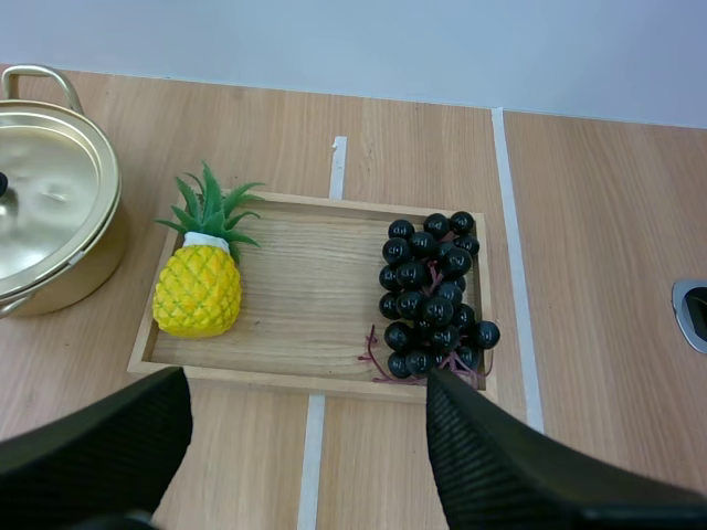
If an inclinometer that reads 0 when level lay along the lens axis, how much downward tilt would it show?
64 degrees
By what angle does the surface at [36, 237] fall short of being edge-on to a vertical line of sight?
86 degrees
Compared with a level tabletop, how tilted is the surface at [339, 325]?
1 degree
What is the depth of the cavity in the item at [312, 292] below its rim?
16 mm
